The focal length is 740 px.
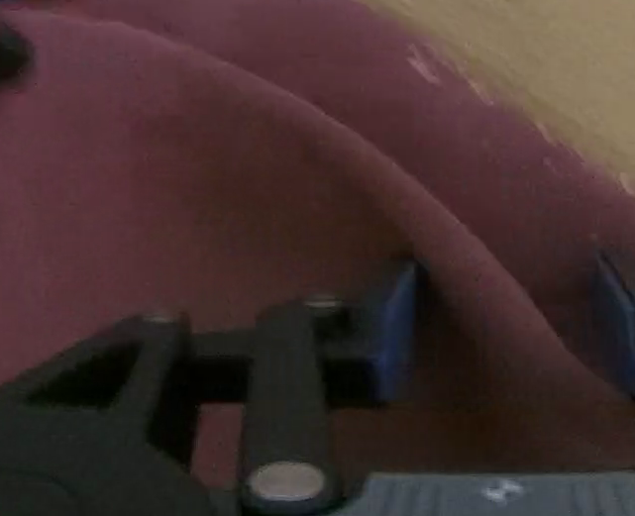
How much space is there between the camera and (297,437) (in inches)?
2.89

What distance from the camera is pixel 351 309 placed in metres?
0.110

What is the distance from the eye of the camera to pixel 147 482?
2.58 inches

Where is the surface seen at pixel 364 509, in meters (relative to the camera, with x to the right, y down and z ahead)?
(0.003, 0.021, 0.061)

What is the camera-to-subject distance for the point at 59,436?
72mm

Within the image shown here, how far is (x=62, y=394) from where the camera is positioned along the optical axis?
0.284 feet

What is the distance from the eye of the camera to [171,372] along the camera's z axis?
0.090 meters

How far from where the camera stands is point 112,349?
0.310 ft

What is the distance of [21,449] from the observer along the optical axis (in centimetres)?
7.0

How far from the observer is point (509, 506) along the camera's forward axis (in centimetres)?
5.8
